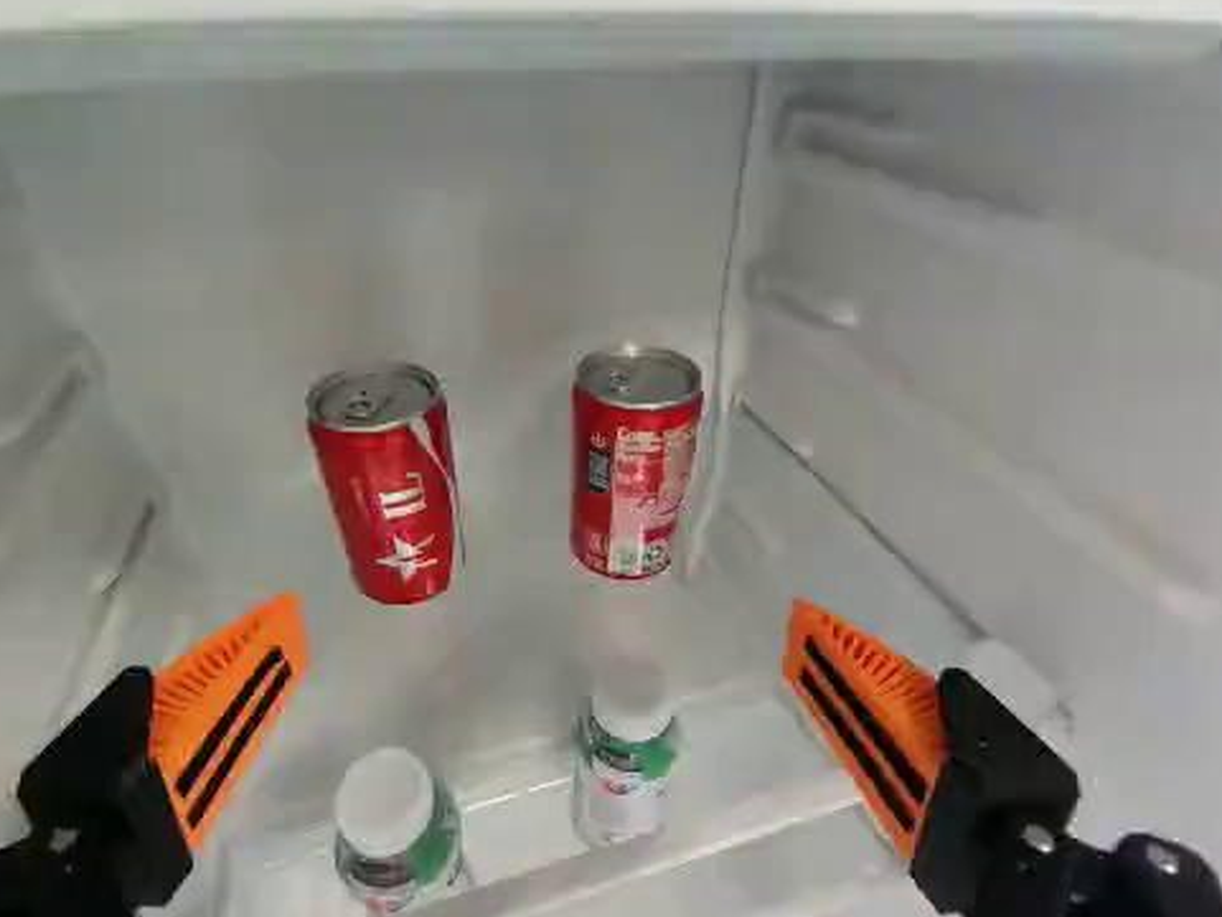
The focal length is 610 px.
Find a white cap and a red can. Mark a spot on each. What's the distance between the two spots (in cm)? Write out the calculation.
White cap: at (384, 796), depth ≈ 26.0 cm
Red can: at (638, 394), depth ≈ 25.2 cm
Gap in the image plane ≈ 20.3 cm
Depth gap = 26.0 - 25.2 = 0.8 cm
Straight-line distance = √(gap in the image plane² + depth gap²) = √(20.3² + 0.8²) = 20.3 cm
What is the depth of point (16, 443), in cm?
24.2
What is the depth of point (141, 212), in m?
0.288
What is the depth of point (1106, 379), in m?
0.206
